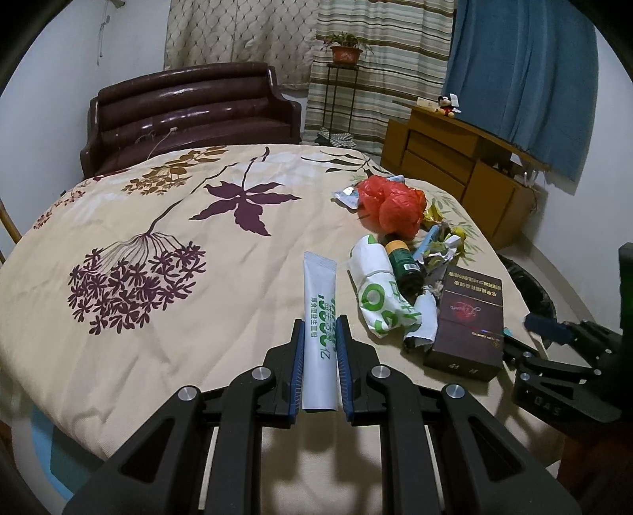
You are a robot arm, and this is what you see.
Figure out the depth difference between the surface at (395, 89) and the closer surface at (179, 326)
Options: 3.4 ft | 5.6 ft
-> 5.6 ft
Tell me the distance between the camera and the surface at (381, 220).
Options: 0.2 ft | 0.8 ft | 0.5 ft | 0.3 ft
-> 0.8 ft
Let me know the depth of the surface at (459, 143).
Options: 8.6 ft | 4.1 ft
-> 4.1 ft
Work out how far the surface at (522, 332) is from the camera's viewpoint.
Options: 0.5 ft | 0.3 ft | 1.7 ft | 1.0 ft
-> 0.5 ft
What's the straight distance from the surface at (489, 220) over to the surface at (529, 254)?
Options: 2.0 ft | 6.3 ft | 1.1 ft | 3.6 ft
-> 2.0 ft
